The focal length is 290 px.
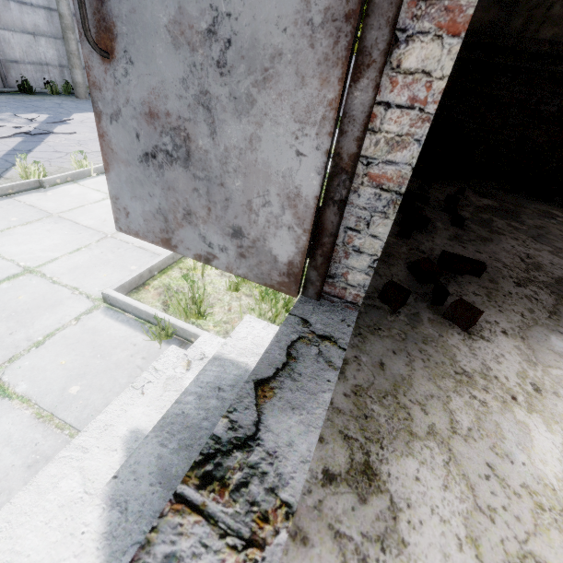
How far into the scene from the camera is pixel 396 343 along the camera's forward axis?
1.33m

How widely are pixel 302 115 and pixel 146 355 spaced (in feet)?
7.43

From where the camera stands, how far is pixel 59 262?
337cm

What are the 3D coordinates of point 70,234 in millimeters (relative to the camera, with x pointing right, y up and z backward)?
(-2732, 615, -3864)

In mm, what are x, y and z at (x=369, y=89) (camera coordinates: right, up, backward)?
(299, 646, -976)

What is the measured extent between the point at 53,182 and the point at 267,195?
17.7ft

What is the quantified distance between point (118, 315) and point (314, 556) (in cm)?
271

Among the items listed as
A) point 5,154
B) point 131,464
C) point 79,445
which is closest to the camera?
point 131,464

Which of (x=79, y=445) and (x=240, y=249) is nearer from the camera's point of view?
(x=240, y=249)

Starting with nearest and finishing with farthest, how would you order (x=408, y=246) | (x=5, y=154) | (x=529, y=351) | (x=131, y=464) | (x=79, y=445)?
(x=131, y=464), (x=529, y=351), (x=79, y=445), (x=408, y=246), (x=5, y=154)

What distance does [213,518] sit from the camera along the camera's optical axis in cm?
74

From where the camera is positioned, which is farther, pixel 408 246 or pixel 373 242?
pixel 408 246

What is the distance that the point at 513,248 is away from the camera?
247 cm

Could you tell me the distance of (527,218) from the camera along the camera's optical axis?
3.26 meters

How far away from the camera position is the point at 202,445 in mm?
1154

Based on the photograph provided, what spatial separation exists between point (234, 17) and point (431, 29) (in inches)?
25.3

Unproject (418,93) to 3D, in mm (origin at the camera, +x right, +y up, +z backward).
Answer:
(454, 621, -953)

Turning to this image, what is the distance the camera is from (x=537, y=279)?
206 centimetres

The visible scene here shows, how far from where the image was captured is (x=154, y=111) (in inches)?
50.6

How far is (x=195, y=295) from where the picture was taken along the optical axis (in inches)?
118

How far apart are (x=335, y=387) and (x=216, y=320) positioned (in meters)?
2.07

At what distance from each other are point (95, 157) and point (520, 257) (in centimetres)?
774

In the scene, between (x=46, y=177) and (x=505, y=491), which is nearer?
(x=505, y=491)
